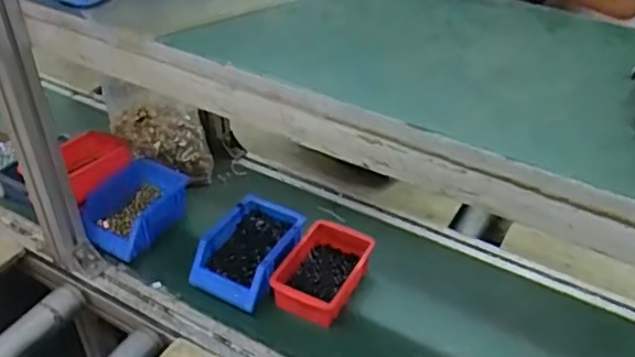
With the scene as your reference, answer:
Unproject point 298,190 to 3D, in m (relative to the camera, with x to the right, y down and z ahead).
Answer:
(-0.032, 0.019, 1.032)

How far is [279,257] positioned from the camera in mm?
836

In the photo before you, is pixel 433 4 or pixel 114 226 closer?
pixel 433 4

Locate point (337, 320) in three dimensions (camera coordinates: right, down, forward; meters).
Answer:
(0.028, 0.191, 0.830)

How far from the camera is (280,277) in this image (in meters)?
0.833

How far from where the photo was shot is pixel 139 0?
2.265 feet

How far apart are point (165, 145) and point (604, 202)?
733 millimetres

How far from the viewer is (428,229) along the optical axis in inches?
39.29

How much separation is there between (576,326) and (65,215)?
712mm

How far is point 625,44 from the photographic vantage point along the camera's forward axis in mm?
603

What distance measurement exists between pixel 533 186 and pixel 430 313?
38.4 cm

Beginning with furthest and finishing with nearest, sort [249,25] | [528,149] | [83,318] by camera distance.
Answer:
[83,318] > [249,25] > [528,149]

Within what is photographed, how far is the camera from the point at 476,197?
0.496m

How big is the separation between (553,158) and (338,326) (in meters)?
0.444

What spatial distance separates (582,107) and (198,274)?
0.553 m

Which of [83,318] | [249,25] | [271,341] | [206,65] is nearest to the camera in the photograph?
[206,65]

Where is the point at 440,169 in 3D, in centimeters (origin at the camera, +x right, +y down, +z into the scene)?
(10.0, -0.8, 50.0)

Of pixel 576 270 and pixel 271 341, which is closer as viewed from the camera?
pixel 271 341

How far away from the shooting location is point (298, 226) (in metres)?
0.876

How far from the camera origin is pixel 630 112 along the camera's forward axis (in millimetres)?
511

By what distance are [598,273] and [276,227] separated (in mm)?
483

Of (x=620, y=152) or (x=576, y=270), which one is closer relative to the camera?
(x=620, y=152)

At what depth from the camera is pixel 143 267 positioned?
911 mm
